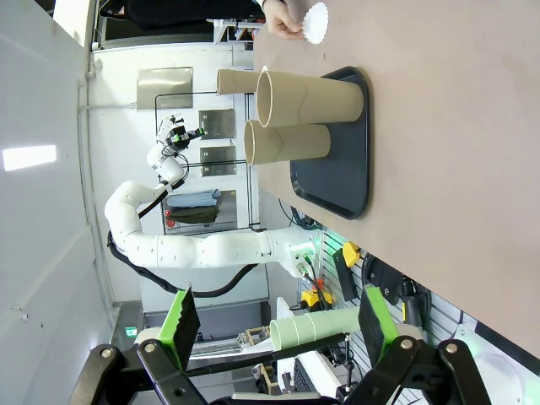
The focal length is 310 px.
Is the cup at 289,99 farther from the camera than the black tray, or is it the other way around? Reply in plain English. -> That would be the black tray.
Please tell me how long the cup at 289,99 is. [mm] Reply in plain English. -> My estimate is 171mm.
